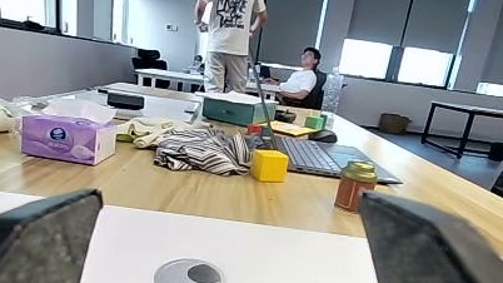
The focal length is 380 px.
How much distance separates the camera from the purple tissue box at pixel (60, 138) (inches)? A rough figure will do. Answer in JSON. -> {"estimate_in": 22}
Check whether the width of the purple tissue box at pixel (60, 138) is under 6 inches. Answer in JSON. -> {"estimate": true}
